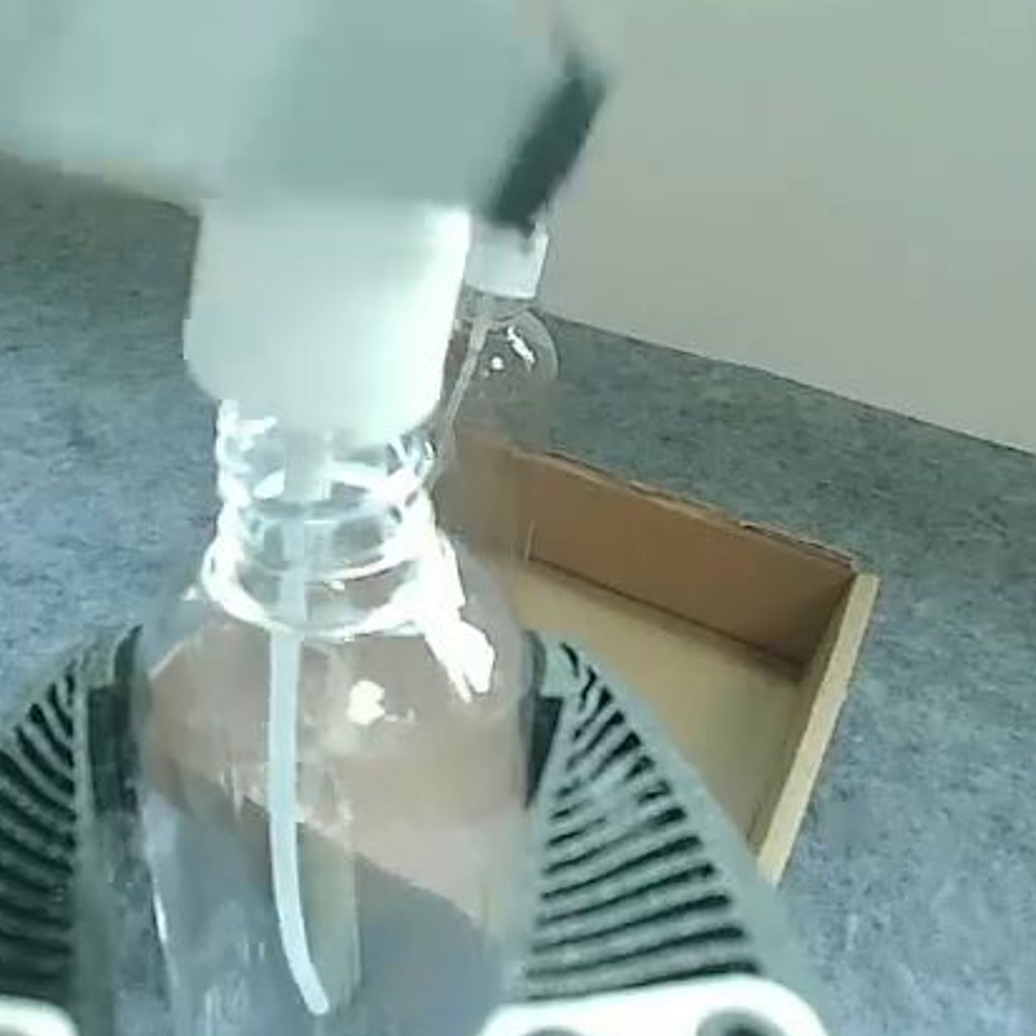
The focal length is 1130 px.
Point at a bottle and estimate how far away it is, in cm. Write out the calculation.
Pixel: (335, 677)
Endpoints: (139, 724), (526, 724)
Size in the image = 526 - 139 = 387 px
Actual size: about 3.8 cm
Distance from the camera = focal length * actual size / size in the image = 1130 * 3.8 / 387 = 11.1 cm
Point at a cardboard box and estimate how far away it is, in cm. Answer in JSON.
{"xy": [732, 622], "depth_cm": 34.1}
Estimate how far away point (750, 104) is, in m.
0.43
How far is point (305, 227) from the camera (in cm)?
8.2
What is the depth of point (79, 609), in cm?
34.2
